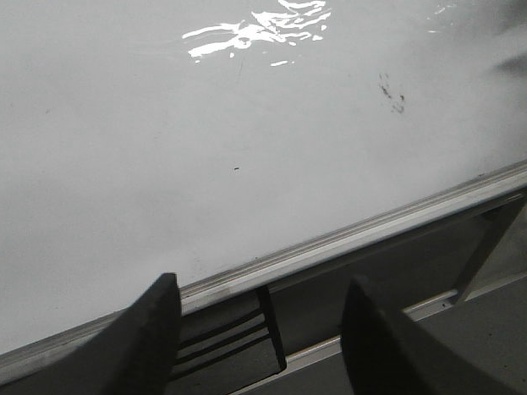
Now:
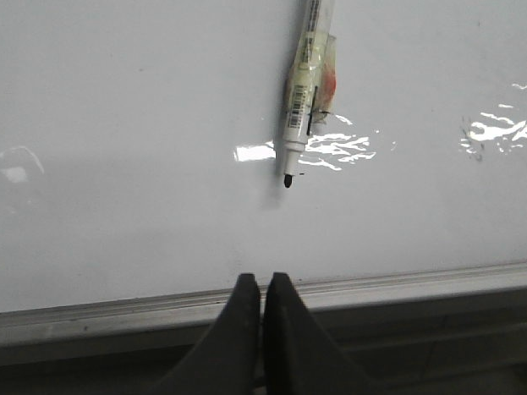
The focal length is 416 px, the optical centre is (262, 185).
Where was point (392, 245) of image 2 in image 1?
[333, 207]
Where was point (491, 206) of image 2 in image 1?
[417, 150]
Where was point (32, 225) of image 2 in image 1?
out of view
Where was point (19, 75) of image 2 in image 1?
out of view
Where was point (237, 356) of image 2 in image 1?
on the gripper
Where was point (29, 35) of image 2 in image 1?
out of view
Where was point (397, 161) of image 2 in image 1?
[323, 133]
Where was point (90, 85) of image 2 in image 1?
out of view
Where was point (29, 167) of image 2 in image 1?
out of view
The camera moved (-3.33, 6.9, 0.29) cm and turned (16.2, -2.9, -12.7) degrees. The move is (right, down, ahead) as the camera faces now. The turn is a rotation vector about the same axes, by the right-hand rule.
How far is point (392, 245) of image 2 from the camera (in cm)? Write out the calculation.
In image 1: (333, 207)
Lens distortion: small
Without the rotation = (333, 207) rotated by (-16.2, 2.9, 12.7) degrees = (339, 349)
Shift in y = 349 - 245 = 104 px
Pixels from centre = 349 - 185 = 164 px
Depth = (focal length * move down - pixels from centre * move ahead) / shift = (416 * 6.9 - 164 * 0.29) / 104 = (2870.4 - 47.56) / 104 = 2822.84 / 104 = 27.1 cm
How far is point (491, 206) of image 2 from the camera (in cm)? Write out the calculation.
In image 1: (417, 150)
Lens distortion: small
Without the rotation = (417, 150) rotated by (-16.2, 2.9, 12.7) degrees = (437, 308)
Shift in y = 308 - 206 = 102 px
Pixels from centre = 308 - 185 = 123 px
Depth = (focal length * move down - pixels from centre * move ahead) / shift = (416 * 6.9 - 123 * 0.29) / 102 = (2870.4 - 35.67) / 102 = 2834.73 / 102 = 27.8 cm
